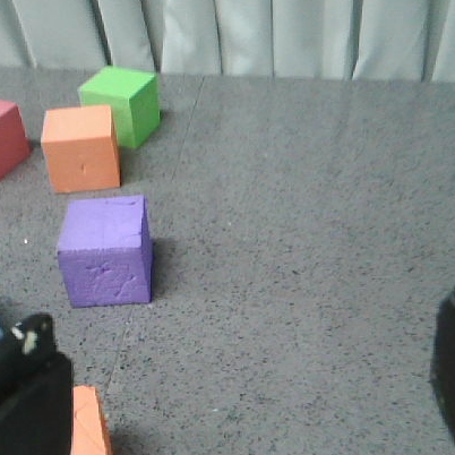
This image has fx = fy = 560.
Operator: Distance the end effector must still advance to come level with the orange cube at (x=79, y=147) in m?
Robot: 0.390
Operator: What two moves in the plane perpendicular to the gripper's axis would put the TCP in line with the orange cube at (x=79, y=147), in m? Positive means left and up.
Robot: [0.148, -0.065]
